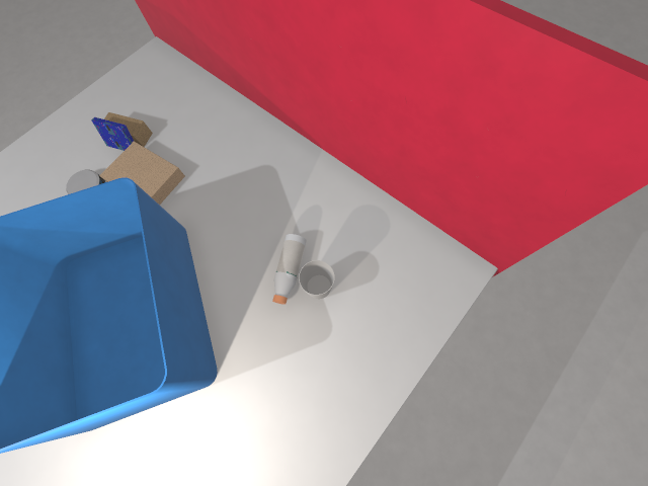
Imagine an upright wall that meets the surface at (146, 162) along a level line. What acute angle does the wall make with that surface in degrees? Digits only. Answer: 90
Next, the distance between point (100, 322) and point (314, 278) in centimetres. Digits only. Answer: 49.1
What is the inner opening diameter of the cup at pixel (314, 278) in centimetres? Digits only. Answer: 7.1
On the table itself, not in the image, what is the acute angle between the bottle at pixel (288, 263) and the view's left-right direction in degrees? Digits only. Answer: 78
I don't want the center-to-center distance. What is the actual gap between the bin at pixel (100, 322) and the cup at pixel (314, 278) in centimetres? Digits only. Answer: 22.5
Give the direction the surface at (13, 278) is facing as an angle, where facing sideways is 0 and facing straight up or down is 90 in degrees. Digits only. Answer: 0
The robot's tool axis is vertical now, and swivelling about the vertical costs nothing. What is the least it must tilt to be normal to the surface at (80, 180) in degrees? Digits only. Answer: 0
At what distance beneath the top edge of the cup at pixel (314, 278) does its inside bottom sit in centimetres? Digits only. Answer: 8.1
